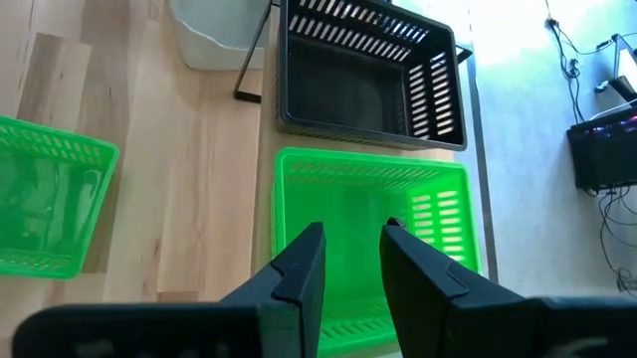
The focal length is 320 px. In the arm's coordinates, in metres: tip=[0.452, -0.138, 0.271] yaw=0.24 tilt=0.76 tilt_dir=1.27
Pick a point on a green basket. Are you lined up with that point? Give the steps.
Green basket: at (58, 163)
Where the gripper would land if it went straight down: (255, 251)
Offset right in the image ≈ -0.157 m
Offset up in the image ≈ 0.082 m
Image right, in the arm's axes = (cos(yaw), sin(yaw)) = (cos(0.24), sin(0.24)) = (0.971, 0.238)
Image up, in the arm's axes = (-sin(yaw), cos(yaw)) = (-0.238, 0.971)
Move = offset right * image right + offset up * image up = -0.157 * (0.971, 0.238) + 0.082 * (-0.238, 0.971) = (-0.172, 0.042) m
New position = tip + move = (0.452, -0.138) + (-0.172, 0.042) = (0.280, -0.096) m
Length of the move = sqrt((-0.172)^2 + 0.042^2) = 0.177 m
Lined up (within 0.02 m)? 0.177 >= 0.02, so no
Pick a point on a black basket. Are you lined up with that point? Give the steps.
Black basket: at (370, 84)
Where the gripper would land if it went straight down: (255, 251)
Offset right in the image ≈ 0.097 m
Offset up in the image ≈ 0.154 m
Image right, in the arm's axes = (cos(yaw), sin(yaw)) = (cos(0.24), sin(0.24)) = (0.971, 0.238)
Image up, in the arm's axes = (-sin(yaw), cos(yaw)) = (-0.238, 0.971)
Move = offset right * image right + offset up * image up = 0.097 * (0.971, 0.238) + 0.154 * (-0.238, 0.971) = (0.058, 0.173) m
New position = tip + move = (0.452, -0.138) + (0.058, 0.173) = (0.510, 0.035) m
Length of the move = sqrt(0.058^2 + 0.173^2) = 0.182 m
Lined up (within 0.02 m)? 0.182 >= 0.02, so no
